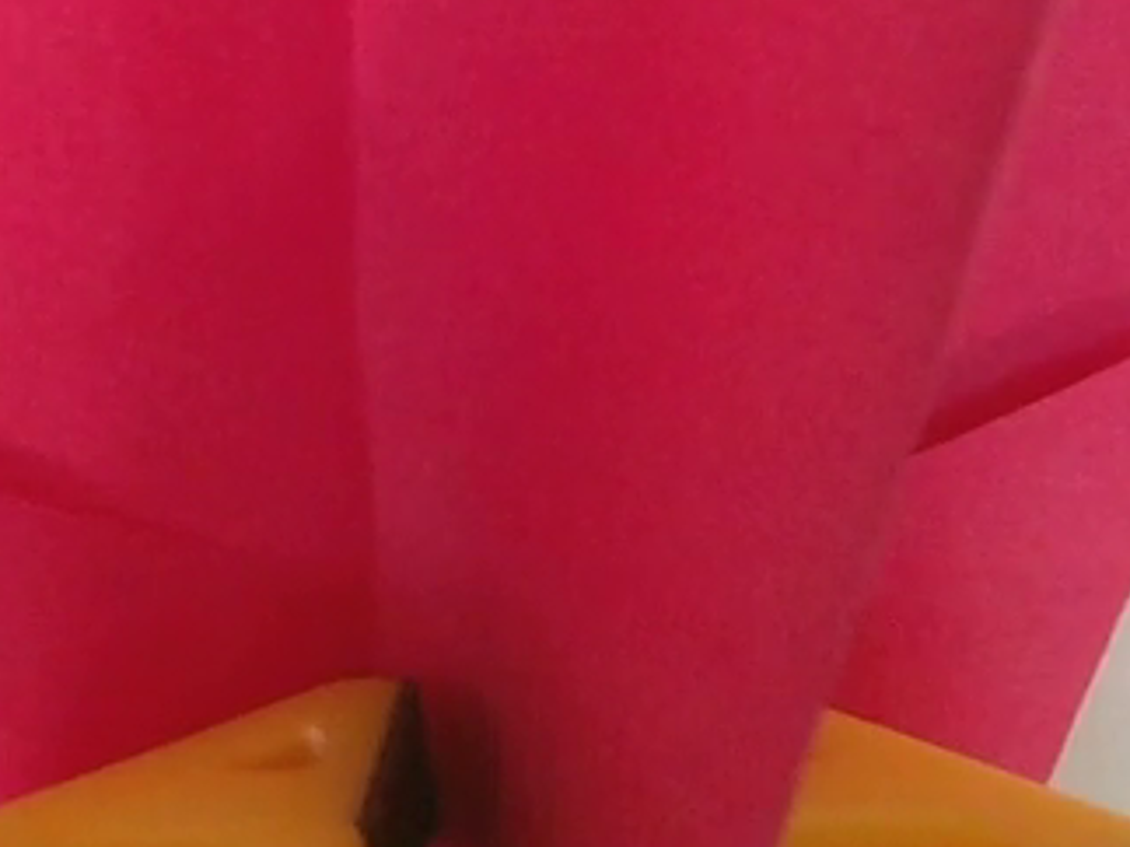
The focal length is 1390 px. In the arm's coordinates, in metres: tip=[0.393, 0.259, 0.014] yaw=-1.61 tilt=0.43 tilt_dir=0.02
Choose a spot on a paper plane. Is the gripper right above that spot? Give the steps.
Paper plane: at (530, 82)
Where the gripper would land: (522, 745)
Gap right in the image ≈ 0.001 m
Gap up in the image ≈ 0.043 m
Image right, in the arm's axes = (cos(yaw), sin(yaw)) = (cos(-1.61), sin(-1.61)) = (-0.039, -0.999)
Image up, in the arm's axes = (-sin(yaw), cos(yaw)) = (0.999, -0.039)
Move = gap right × image right + gap up × image up = 0.001 × (-0.039, -0.999) + 0.043 × (0.999, -0.039) = (0.043, -0.003) m
Goal = tip + move = (0.393, 0.259) + (0.043, -0.003) = (0.436, 0.256) m
Distance to move = √(0.043² + (-0.003)²) = 0.043 m
Lined up (within 0.02 m)? 0.043 ≥ 0.02, so no
